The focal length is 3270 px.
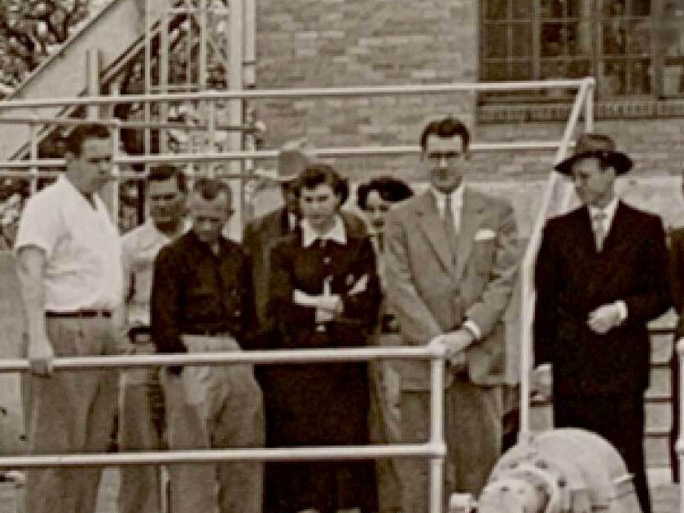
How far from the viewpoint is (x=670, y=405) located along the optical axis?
18.5 metres

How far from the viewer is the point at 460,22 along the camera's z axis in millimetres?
24481

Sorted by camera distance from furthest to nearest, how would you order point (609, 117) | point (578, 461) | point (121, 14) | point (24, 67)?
1. point (24, 67)
2. point (121, 14)
3. point (609, 117)
4. point (578, 461)

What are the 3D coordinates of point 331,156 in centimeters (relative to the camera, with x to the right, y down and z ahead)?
(-7, -71, 2317)

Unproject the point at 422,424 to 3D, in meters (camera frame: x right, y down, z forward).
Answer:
(0.35, 0.74, 14.37)

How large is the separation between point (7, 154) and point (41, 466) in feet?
58.2

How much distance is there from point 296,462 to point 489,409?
86cm

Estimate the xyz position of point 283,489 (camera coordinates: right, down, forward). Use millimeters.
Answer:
(-255, 1023, 14351)

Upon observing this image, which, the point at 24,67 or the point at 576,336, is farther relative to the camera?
the point at 24,67

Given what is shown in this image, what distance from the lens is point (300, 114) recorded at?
81.1ft

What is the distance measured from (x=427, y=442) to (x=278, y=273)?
3.20ft

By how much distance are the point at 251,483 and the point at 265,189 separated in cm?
1013

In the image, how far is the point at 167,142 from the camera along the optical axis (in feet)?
111

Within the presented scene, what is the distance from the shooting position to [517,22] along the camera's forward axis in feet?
80.3

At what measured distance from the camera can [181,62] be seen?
43157 millimetres

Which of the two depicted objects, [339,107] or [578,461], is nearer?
[578,461]

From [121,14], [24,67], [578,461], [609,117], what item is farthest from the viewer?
[24,67]

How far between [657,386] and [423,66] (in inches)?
191

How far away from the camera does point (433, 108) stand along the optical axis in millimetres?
24354

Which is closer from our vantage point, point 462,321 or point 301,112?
point 462,321

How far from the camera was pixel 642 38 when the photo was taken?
2434 cm

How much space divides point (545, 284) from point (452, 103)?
34.8 feet

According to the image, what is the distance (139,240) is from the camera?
1585 cm
